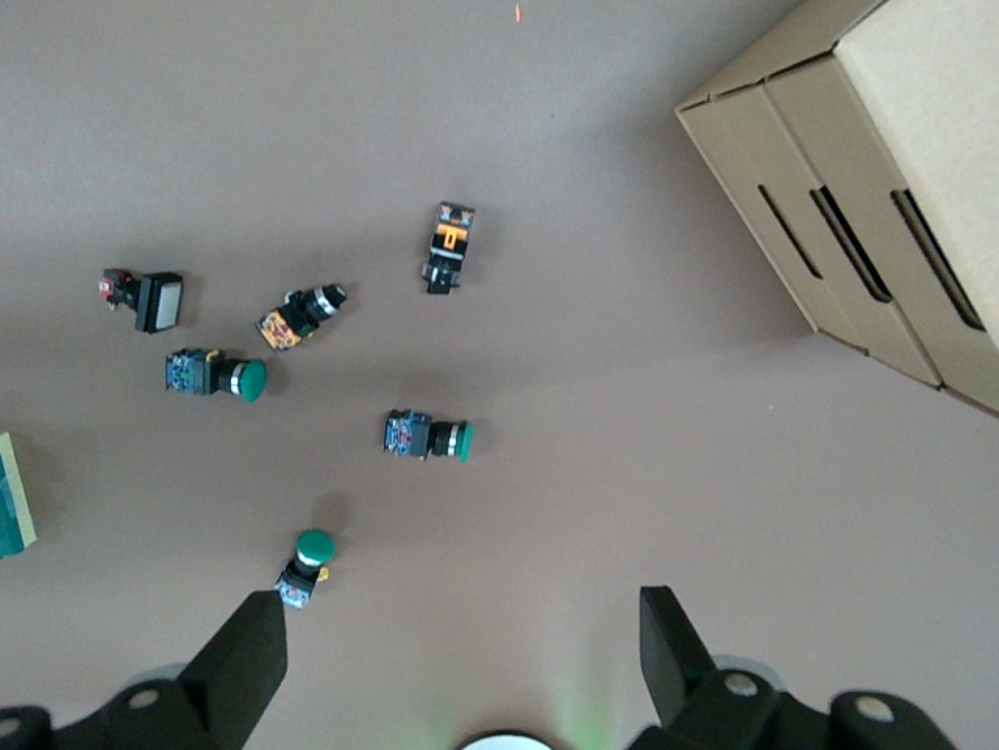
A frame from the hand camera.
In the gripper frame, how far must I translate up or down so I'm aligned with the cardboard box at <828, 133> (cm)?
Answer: 16.7 centimetres up.
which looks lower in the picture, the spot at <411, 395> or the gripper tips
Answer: The gripper tips.
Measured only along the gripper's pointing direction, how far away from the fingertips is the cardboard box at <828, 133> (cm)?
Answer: 16.3 centimetres.
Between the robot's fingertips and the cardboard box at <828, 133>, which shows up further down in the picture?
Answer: The robot's fingertips.
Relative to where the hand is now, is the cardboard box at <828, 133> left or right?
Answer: Right.
